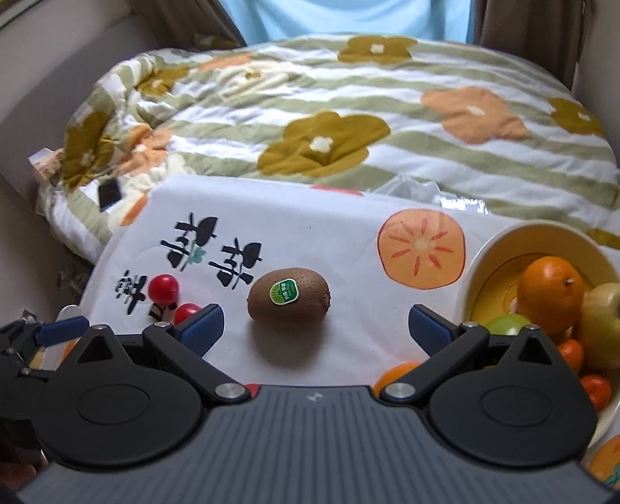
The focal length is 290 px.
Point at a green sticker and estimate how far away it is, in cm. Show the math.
Position in the image: (283, 293)
Endpoints: (269, 297), (297, 288)
Apparent span = sqrt((297 - 269)^2 + (297 - 288)^2) = 29 px
Actual span: about 2.1 cm
Depth = focal length * actual span / apparent span = 290 * 2.1 / 29 = 21.0 cm
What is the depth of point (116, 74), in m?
0.705
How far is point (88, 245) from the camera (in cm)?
60.0
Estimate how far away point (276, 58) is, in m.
0.913
